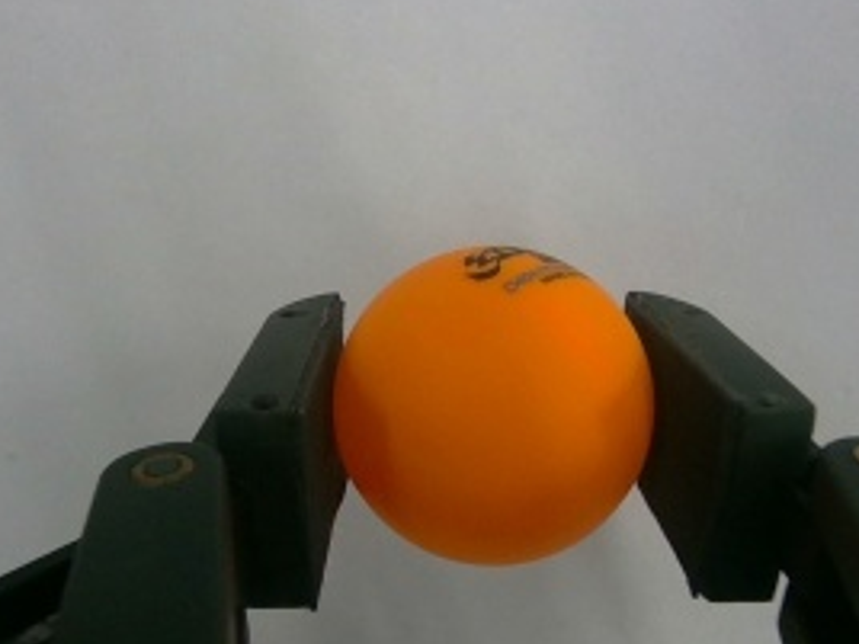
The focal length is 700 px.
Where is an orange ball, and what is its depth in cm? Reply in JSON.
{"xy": [495, 386], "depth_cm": 8.5}
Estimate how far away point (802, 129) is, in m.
0.14
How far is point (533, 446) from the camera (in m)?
0.08
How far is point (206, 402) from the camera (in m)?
0.15
